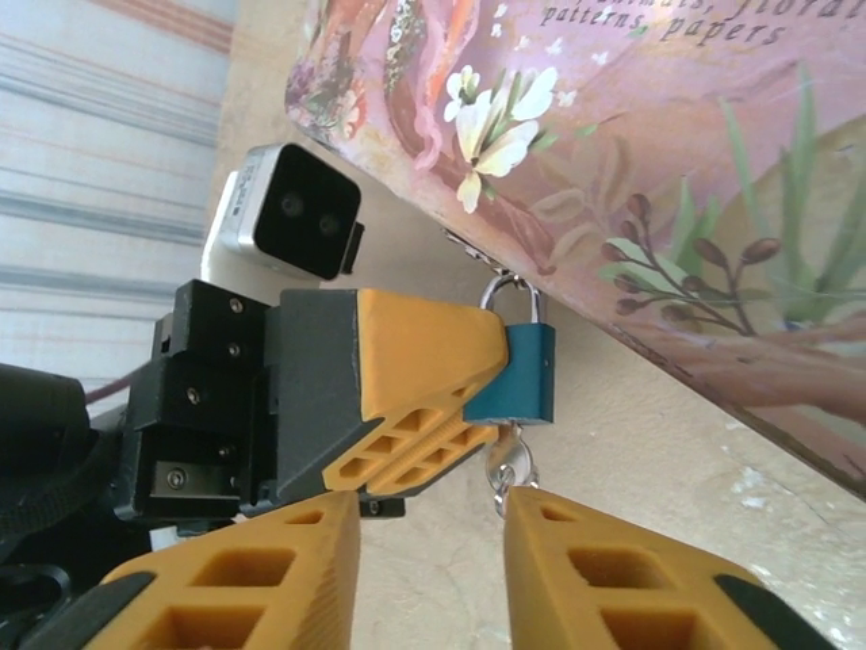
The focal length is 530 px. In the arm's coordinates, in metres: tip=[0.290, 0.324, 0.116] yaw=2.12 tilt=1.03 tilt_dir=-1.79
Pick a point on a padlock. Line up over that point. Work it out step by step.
Padlock: pixel (517, 378)
Spot straight below the gripper: (699, 473)
Offset right in the picture: about -0.014 m
Offset up in the picture: about 0.026 m
Picture right, in the arm's axes = (cos(yaw), sin(yaw)) = (cos(2.12), sin(2.12)) = (-0.522, 0.853)
Picture up, in the arm's axes = (-sin(yaw), cos(yaw)) = (-0.853, -0.522)
Move = offset right * picture right + offset up * picture up = -0.014 * (-0.522, 0.853) + 0.026 * (-0.853, -0.522) = (-0.015, -0.026) m
Target = tip + move = (0.290, 0.324) + (-0.015, -0.026) = (0.275, 0.298) m
Distance to move = sqrt((-0.015)^2 + (-0.026)^2) = 0.030 m
Lined up before the move (within 0.02 m)? 0.030 >= 0.02, so no
